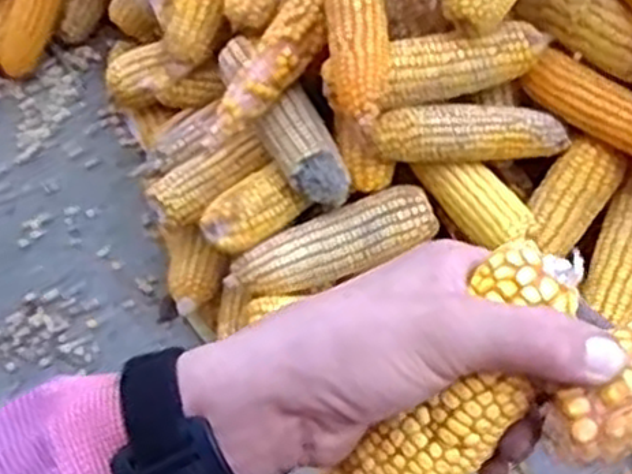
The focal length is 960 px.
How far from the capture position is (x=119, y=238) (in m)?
0.986

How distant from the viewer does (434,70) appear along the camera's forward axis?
0.740m

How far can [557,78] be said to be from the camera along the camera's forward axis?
75.2 cm

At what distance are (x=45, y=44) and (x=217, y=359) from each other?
2.768 ft

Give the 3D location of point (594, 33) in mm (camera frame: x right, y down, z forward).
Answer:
(216, -156, 736)

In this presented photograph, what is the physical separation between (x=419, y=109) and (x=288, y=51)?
0.375ft

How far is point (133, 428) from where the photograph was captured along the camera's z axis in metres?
0.314

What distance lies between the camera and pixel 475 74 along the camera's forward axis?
0.740 metres

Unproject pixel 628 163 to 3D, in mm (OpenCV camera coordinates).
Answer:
(251, -58, 753)

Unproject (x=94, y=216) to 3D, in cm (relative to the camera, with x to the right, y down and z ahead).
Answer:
(-22.2, -1.8, 100.0)

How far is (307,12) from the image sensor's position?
0.767 m

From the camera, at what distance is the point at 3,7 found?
42.41 inches

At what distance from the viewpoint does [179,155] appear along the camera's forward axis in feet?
2.822

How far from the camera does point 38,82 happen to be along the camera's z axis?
1.077 meters
